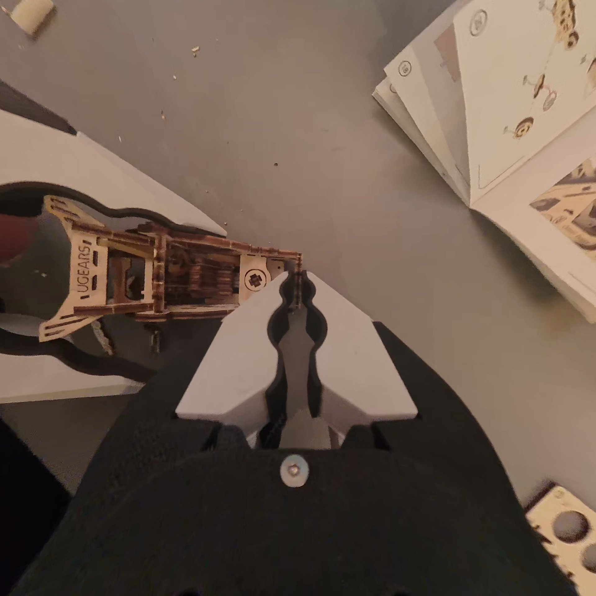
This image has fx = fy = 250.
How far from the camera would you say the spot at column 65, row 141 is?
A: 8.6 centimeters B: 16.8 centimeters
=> A
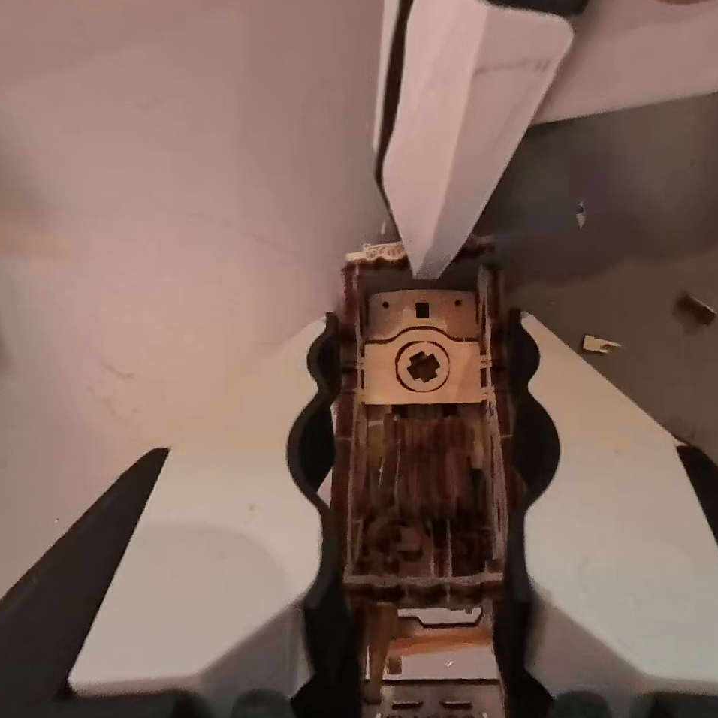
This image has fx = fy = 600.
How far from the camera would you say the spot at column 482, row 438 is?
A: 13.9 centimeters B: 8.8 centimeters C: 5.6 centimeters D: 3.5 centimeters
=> A
